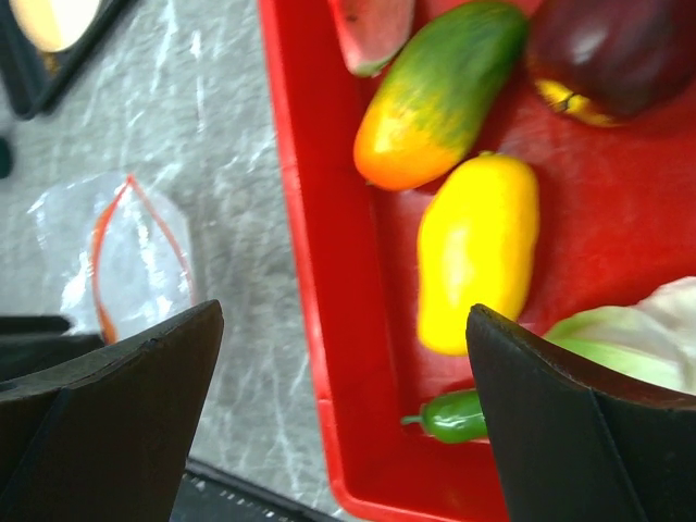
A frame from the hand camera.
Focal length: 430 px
The longest measurement of the yellow mango is around 117 mm.
A grasp on the yellow mango requires a jaw opening of about 64 mm.
The z-distance from the camera to the red tray is 236 mm.
